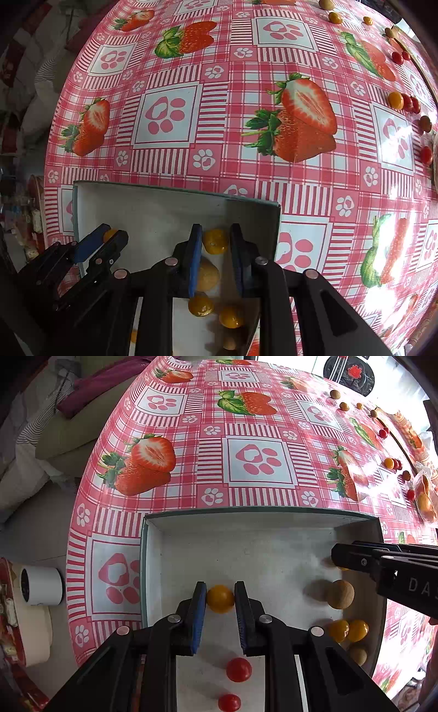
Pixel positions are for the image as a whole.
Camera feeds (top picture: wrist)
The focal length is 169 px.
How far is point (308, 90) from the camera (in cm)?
11.9
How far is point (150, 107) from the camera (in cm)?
16.0
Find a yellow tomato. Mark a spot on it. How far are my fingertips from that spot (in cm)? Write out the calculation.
Where the fingertips would meet: pixel (216, 232), depth ~ 12.9 cm
Yellow tomato: pixel (216, 240), depth ~ 12.7 cm
Forward = object depth - fingertip depth = 12.7 - 12.9 = -0.2 cm
Right of the fingertips ~ 0.0 cm
Down from the fingertips ~ 0.6 cm
Distance = sqrt(forward**2 + right**2 + down**2) = sqrt((-0.2)**2 + 0.0**2 + 0.6**2) = 0.6 cm
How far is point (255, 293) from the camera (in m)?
0.06
